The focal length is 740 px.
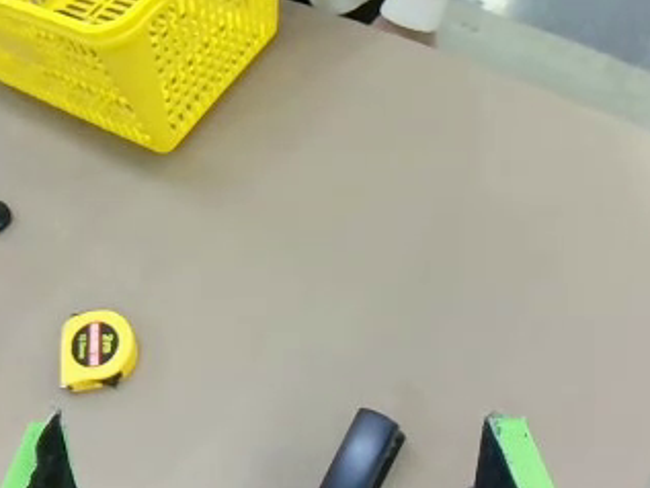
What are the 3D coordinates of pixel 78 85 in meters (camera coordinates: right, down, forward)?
(-0.208, -0.134, 0.596)

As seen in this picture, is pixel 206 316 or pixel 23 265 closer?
pixel 206 316

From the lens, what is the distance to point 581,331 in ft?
1.765

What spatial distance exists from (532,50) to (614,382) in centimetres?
161.8

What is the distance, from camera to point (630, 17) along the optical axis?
79.47 inches

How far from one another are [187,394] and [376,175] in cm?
24.2

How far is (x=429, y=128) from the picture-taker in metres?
0.651

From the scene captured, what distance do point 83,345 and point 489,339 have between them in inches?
12.05

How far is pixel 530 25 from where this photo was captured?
2.017m

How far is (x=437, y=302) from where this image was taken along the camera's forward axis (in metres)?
0.563

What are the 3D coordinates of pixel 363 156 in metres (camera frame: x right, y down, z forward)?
(0.034, -0.075, 0.641)

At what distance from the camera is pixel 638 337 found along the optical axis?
53.1 cm

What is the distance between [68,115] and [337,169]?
0.283 metres

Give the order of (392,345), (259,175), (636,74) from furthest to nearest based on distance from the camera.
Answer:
(636,74) → (259,175) → (392,345)

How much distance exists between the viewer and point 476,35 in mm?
2000

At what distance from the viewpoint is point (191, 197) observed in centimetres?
63.5

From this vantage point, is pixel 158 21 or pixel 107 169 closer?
pixel 158 21

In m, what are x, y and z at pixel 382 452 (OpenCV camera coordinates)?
(0.037, 0.130, 0.453)

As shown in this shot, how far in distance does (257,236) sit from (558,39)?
64.81 inches

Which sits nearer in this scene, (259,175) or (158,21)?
(158,21)

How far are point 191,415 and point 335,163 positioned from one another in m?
0.249

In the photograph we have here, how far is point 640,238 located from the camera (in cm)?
57.5

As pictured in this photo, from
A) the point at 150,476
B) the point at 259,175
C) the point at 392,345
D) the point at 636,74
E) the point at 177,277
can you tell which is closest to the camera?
the point at 150,476
